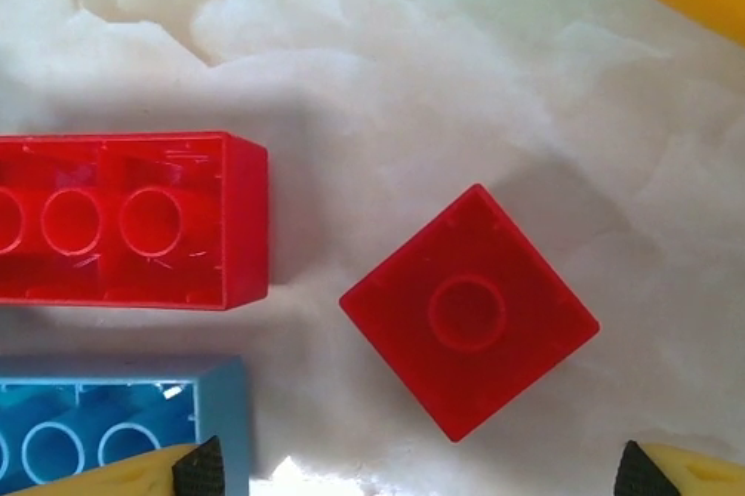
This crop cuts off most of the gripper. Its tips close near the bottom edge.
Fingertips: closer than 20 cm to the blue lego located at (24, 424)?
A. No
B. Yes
B
